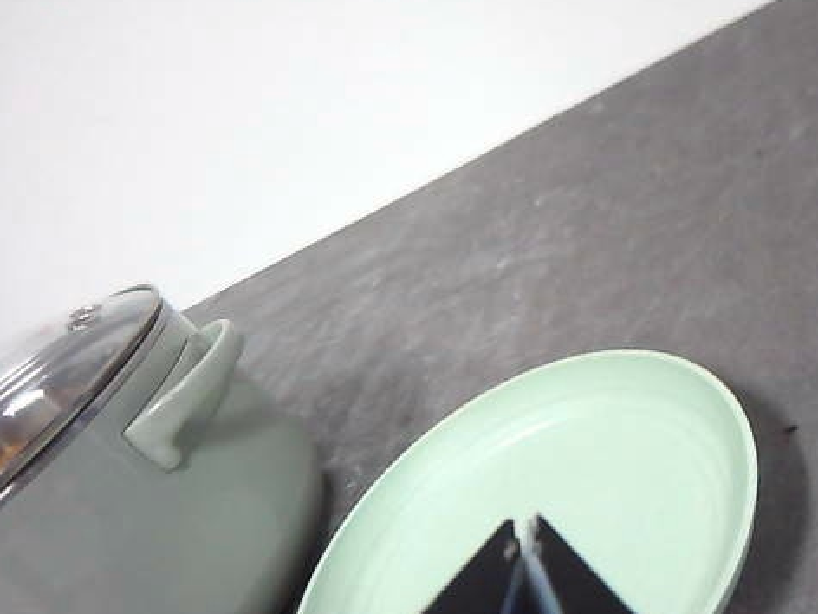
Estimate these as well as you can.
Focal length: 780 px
> I need the distance between the fingertips and the lid at (16, 398). Reply in plain English.
Measured at the fingertips, my distance to the lid at (16, 398) is 41.1 cm.
> how far is the plate at (624, 446) in front of gripper along the direction its pointing
Reply in plain English.
Along the gripper's pointing direction, the plate at (624, 446) lies ahead of the fingertips by 18.1 cm.
